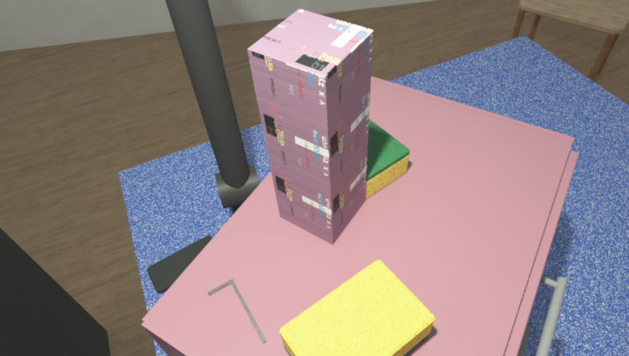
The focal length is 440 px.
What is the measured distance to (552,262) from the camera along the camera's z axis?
0.88 meters

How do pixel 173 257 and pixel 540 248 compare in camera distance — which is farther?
pixel 173 257

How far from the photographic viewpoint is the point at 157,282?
2.903 feet

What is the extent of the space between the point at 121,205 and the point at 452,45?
201.1cm

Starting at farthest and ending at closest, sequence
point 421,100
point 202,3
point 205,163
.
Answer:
1. point 205,163
2. point 421,100
3. point 202,3

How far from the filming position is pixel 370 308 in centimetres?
37.6

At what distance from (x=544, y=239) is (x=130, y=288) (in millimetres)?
1573

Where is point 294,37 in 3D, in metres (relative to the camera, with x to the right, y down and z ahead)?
(-0.015, -0.107, 0.337)

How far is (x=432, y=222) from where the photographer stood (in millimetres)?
476

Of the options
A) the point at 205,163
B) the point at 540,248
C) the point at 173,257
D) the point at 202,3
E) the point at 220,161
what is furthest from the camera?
the point at 205,163

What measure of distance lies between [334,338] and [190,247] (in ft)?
2.10

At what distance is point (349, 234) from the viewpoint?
47.1 cm

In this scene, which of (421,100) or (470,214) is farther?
(421,100)

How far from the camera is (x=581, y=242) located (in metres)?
0.90

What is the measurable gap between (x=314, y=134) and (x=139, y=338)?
1.47 m

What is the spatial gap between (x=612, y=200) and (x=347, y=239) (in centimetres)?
79.1

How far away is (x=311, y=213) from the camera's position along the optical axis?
1.455ft

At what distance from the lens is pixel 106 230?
1.86 meters

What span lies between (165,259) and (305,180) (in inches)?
24.24

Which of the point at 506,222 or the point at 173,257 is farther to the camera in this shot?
the point at 173,257

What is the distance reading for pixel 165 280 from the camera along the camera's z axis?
2.911ft

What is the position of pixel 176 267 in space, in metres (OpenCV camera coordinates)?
(-0.282, 0.183, 0.906)

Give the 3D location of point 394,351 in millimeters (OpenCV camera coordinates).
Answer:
(64, 139, 352)
